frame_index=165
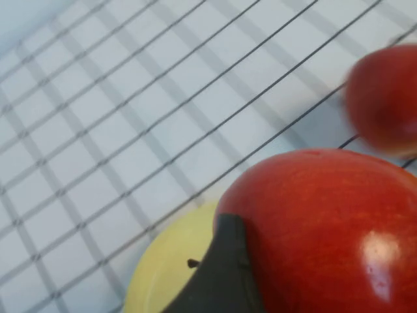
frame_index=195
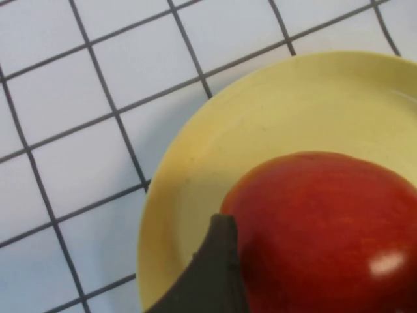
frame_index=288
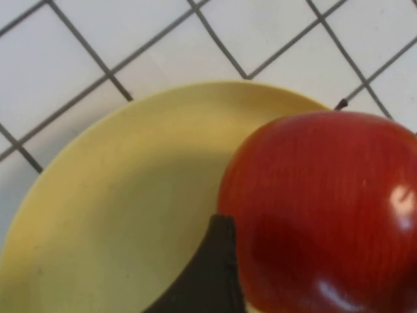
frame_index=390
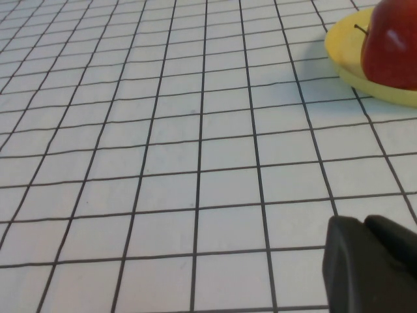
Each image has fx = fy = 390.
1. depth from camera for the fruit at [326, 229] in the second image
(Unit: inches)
around 3.6 in
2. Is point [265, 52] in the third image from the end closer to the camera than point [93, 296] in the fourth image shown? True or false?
true
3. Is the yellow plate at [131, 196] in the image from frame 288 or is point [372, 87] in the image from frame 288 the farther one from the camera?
point [372, 87] in the image from frame 288
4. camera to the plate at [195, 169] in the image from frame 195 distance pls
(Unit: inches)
around 7.9 in
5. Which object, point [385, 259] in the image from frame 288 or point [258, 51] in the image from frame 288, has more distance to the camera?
point [258, 51] in the image from frame 288
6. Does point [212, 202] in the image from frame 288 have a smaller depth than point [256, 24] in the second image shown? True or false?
true
